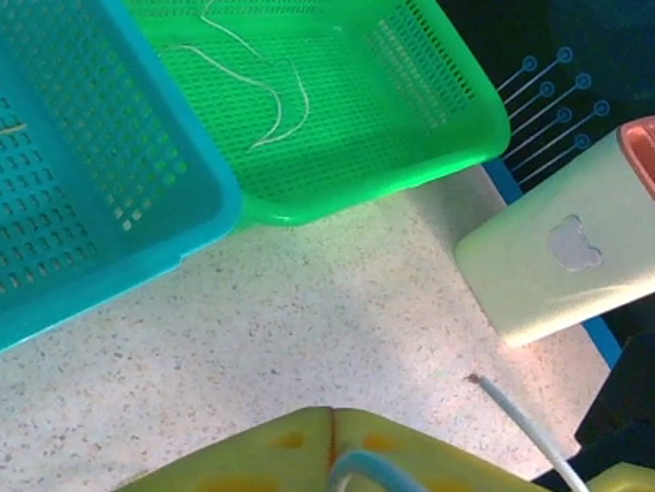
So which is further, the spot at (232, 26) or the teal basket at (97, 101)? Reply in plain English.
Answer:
Looking at the spot at (232, 26) and the teal basket at (97, 101), the one further back is the spot at (232, 26).
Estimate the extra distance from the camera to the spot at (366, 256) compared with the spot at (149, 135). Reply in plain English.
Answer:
Relative to the spot at (149, 135), the spot at (366, 256) is further back by 17.5 cm.
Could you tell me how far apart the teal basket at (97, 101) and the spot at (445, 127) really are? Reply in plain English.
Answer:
The actual distance between the teal basket at (97, 101) and the spot at (445, 127) is close to 37.1 cm.
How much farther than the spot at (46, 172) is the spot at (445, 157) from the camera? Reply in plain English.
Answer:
How much farther the spot at (445, 157) is than the spot at (46, 172) from the camera: 10.7 cm.
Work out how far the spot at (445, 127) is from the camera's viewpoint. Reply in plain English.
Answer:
The range from the camera to the spot at (445, 127) is 65.2 cm.
